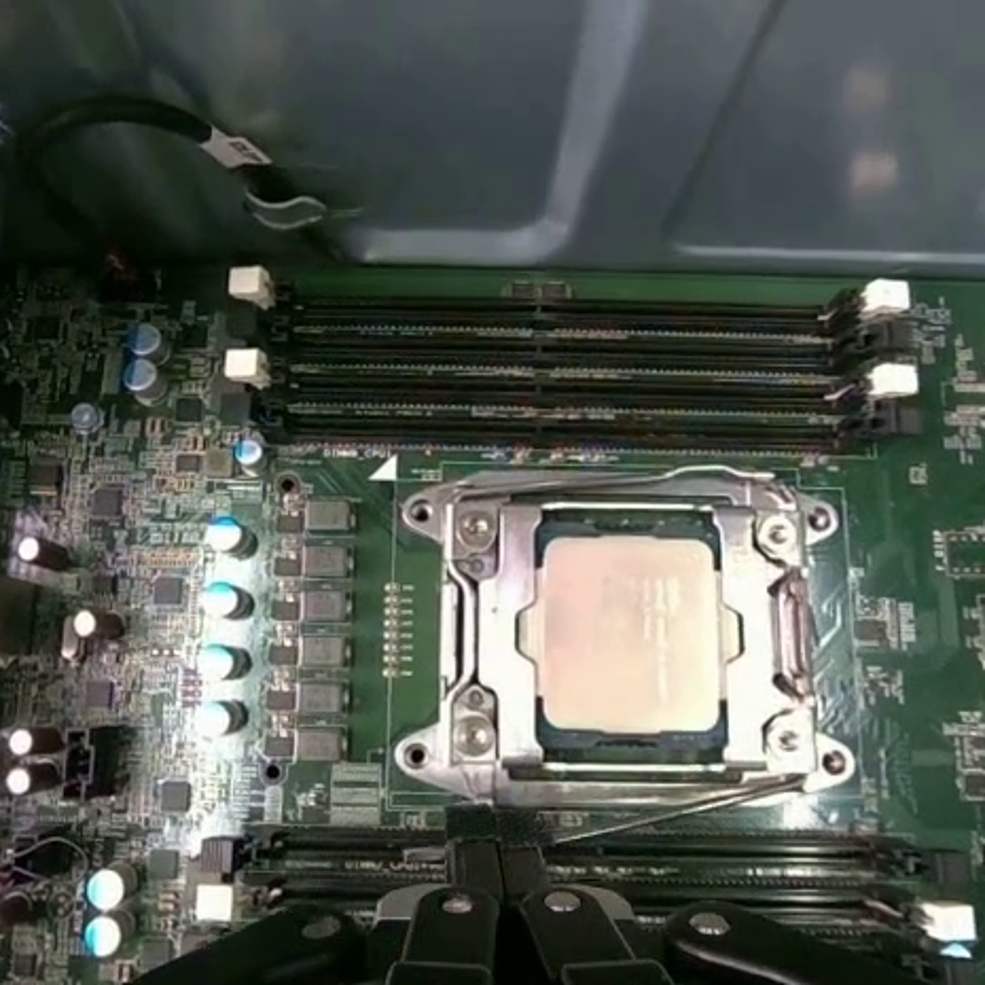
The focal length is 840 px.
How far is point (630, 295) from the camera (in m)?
0.208
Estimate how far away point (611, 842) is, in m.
0.182
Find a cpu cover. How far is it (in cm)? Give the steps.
Location: (486, 638)
Endpoints: (441, 642), (811, 633)
Span in pixels = √((811 - 441)² + (642 - 633)²) = 370 px
Real span ≈ 8.4 cm
Distance from the camera = focal length × real span / span in pixels = 840 × 8.4 / 370 = 19.1 cm
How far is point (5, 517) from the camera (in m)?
0.198
